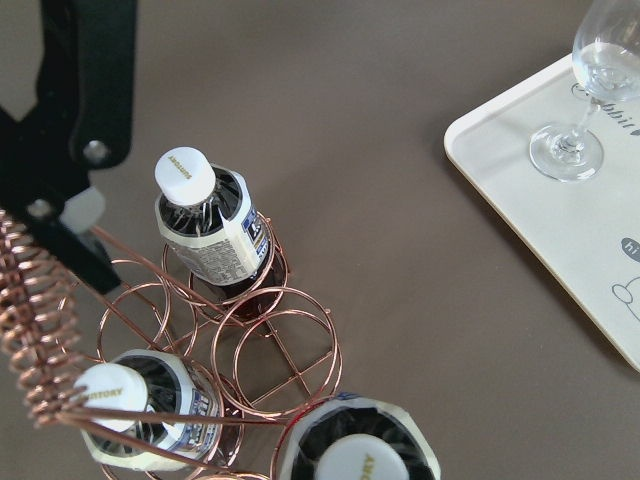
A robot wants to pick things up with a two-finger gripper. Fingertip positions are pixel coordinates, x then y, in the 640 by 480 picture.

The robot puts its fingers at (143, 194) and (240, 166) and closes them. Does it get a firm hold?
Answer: Yes

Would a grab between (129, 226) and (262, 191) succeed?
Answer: Yes

